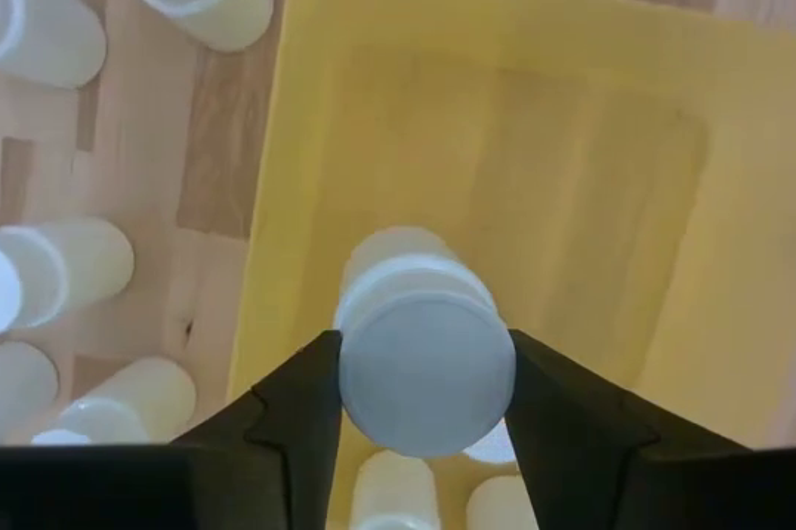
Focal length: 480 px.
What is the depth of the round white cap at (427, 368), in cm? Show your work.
True size ≈ 3.4 cm
Endpoints: (427, 292), (427, 456)
Apparent size = 456 - 292 = 164 px
Depth = focal length × true size / apparent size = 480 × 3.4 / 164 = 10.0 cm
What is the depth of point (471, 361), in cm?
9.2
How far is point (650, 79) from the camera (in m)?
0.21
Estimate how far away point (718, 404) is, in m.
0.23
